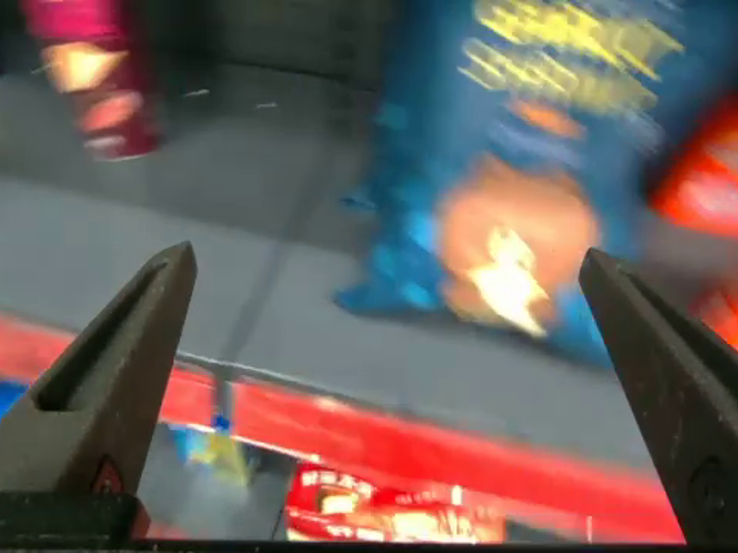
**Question:** From the camera's point of view, which is nearer: the point at column 114, row 85 or the blue snack bag at column 512, row 200? Answer in a sentence.
**Answer:** Between the blue snack bag at column 512, row 200 and the point at column 114, row 85, the nearer to the camera turns out to be the blue snack bag at column 512, row 200.

**Question:** Please compare the point at column 389, row 201 and the point at column 411, row 248 and say which is nearer to the camera. Answer in a sentence.
**Answer:** Of the point at column 389, row 201 and the point at column 411, row 248, the camera is closer to the point at column 411, row 248.

**Question:** What's the range from the camera to the point at column 332, row 501? [millimetres] Answer in a sentence.
**Answer:** The point at column 332, row 501 sits 550 millimeters from the camera.

**Question:** Estimate the camera's range to the point at column 449, row 160. [millimetres] Answer in a sentence.
**Answer:** The range from the camera to the point at column 449, row 160 is 302 millimeters.

**Question:** what depth is the point at column 408, row 364 at
[millimetres] Answer in a sentence.
**Answer:** The depth of the point at column 408, row 364 is 322 millimeters.

**Question:** Need depth of the point at column 503, row 354 from the camera. [millimetres] Answer in a sentence.
**Answer:** Looking through the camera, the point at column 503, row 354 is about 330 millimeters away.

**Question:** Say how far the blue snack bag at column 512, row 200 is from the point at column 114, row 85. [millimetres] Answer in a sentence.
**Answer:** The estimated distance from the point at column 114, row 85 to the blue snack bag at column 512, row 200 is 330 millimeters.

